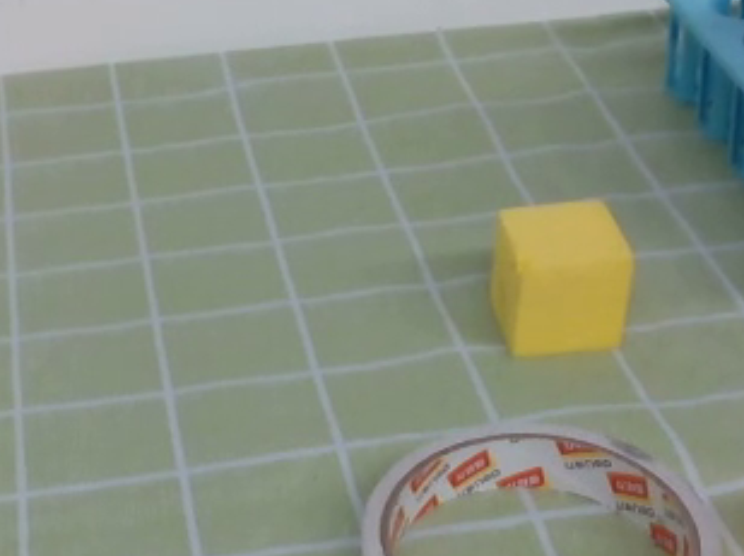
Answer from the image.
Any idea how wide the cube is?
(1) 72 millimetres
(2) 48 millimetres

2

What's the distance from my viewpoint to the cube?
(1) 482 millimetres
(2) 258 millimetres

1

